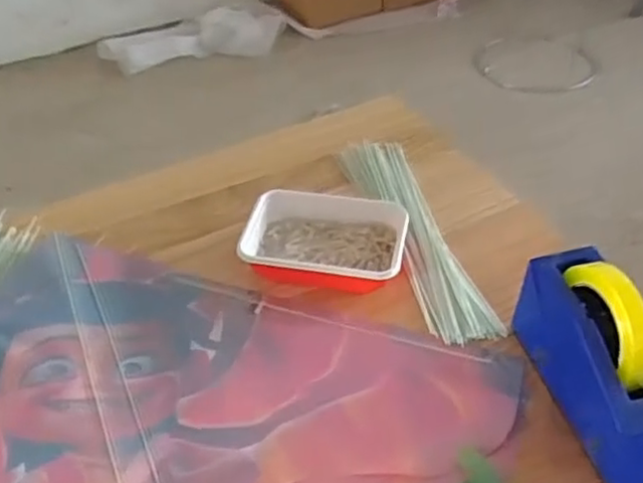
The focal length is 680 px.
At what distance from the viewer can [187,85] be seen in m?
2.06

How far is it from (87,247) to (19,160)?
137.5cm

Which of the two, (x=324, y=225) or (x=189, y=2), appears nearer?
(x=324, y=225)

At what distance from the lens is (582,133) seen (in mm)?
2042

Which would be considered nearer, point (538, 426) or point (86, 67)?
point (538, 426)

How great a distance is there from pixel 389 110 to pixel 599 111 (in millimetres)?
1287

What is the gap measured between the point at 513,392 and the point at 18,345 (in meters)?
0.46

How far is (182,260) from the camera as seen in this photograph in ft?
2.45

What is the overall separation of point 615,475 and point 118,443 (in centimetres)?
39.7

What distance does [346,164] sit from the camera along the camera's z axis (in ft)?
2.81

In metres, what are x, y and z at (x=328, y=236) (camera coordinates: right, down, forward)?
(0.007, -0.005, 0.747)

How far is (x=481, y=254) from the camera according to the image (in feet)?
2.55

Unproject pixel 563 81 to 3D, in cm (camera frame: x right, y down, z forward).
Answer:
(73.9, -49.0, 208.0)

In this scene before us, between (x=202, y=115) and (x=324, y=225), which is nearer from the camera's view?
(x=324, y=225)

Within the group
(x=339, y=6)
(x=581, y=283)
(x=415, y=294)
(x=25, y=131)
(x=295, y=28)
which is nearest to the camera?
(x=581, y=283)

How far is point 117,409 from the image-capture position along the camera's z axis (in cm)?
59.3

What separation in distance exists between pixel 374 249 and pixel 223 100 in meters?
1.48

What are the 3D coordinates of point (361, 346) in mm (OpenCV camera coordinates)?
(38, 99, 644)

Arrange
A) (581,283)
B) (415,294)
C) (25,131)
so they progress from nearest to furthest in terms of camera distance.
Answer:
(581,283)
(415,294)
(25,131)

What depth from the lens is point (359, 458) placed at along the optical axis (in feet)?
1.84

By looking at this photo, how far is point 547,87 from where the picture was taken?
2110mm

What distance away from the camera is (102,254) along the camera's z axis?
2.455 ft

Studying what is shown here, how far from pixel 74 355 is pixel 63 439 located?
3.53 inches
